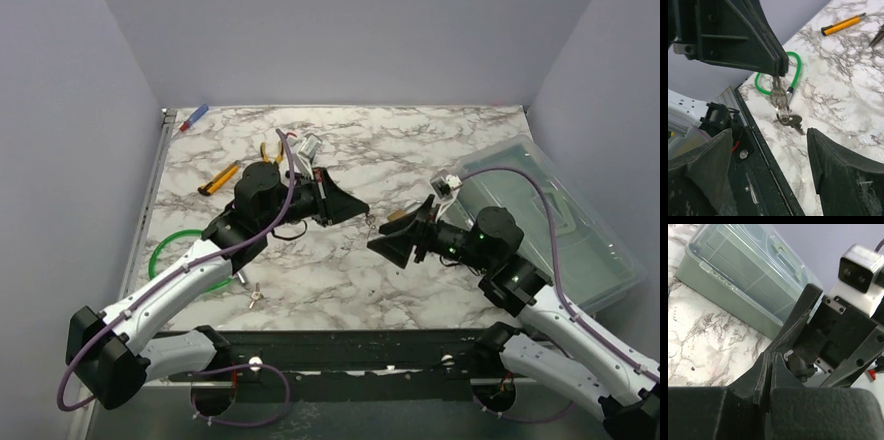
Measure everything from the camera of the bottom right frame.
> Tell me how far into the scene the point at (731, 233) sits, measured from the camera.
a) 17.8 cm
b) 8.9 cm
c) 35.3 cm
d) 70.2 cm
c
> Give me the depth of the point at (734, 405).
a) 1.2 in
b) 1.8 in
b
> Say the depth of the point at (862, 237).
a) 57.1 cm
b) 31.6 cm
a
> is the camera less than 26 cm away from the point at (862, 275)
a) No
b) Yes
b
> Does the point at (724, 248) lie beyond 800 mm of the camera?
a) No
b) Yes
a
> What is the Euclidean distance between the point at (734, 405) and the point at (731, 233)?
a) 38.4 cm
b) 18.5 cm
a
